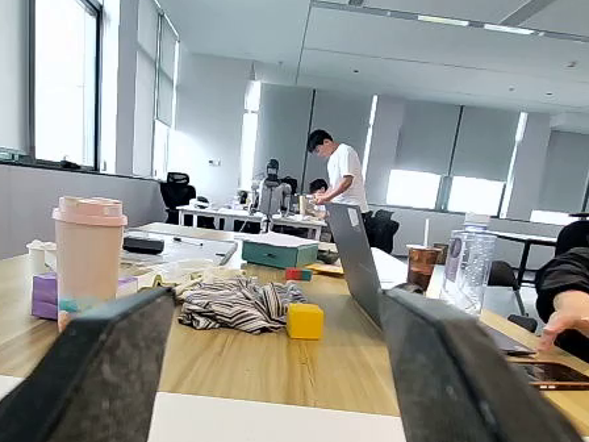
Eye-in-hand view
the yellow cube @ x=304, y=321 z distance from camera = 0.562 metres
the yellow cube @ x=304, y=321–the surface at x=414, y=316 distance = 0.502 metres
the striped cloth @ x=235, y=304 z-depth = 0.591 metres
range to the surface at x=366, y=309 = 0.734 metres
